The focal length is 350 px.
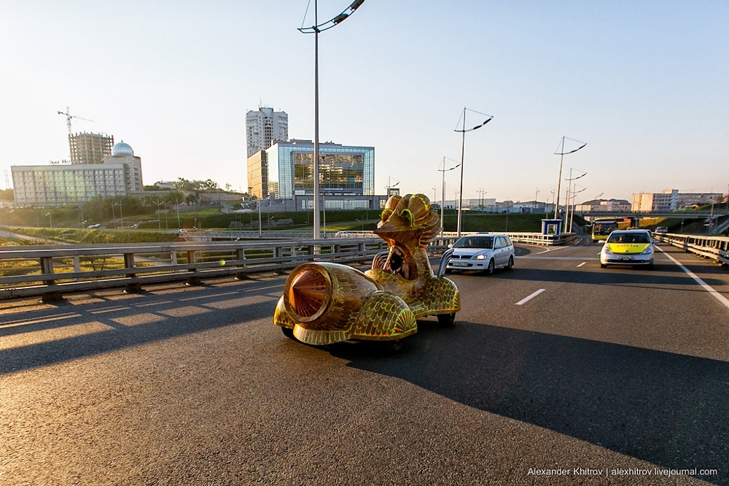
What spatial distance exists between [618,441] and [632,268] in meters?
15.1

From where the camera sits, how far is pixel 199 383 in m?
3.84

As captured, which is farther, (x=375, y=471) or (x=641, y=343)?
(x=641, y=343)

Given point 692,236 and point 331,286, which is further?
point 692,236

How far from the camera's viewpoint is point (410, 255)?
6102 millimetres

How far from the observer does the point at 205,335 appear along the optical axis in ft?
18.2

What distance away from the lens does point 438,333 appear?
580 centimetres

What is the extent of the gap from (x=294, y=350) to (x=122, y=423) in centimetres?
215

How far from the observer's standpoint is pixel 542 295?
9.10 metres

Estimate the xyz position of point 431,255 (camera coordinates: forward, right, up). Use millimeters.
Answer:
(20219, 3851, -728)

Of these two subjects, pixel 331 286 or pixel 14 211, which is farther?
pixel 14 211

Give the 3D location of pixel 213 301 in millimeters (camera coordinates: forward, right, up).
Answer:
(7934, -3373, -1315)

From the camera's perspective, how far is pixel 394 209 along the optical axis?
625 cm

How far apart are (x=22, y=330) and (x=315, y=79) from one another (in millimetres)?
13345

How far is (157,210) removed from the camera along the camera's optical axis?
6475 cm

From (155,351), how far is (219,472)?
9.96ft

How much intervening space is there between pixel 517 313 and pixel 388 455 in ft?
17.6

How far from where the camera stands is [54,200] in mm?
69750

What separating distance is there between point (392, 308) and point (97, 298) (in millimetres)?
7251

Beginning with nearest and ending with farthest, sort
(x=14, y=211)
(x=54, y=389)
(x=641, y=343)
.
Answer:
(x=54, y=389) → (x=641, y=343) → (x=14, y=211)

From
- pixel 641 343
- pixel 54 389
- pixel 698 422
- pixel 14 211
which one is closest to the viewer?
pixel 698 422

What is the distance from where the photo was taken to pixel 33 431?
2.92 m

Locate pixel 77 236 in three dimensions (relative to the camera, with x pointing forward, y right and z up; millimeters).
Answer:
(37656, -30507, 737)
